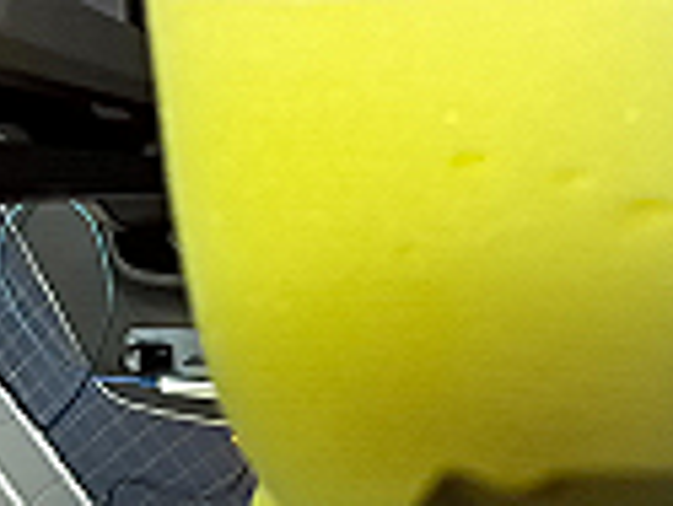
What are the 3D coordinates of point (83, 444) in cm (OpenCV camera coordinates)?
(-28.6, 21.7, 51.0)

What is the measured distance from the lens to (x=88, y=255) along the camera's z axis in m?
0.45

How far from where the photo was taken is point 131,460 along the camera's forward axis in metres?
0.49

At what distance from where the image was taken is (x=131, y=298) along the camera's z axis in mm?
446

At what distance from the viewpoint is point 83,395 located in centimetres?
50.0

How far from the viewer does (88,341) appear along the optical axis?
0.47 m

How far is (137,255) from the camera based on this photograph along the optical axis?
0.42 m

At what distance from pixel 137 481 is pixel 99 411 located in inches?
3.40

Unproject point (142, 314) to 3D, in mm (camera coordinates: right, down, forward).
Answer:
(-189, 61, 446)

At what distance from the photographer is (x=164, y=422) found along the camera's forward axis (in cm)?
47.1

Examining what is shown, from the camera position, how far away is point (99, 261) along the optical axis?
0.45 m

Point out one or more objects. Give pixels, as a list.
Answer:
- sponge [444,228]
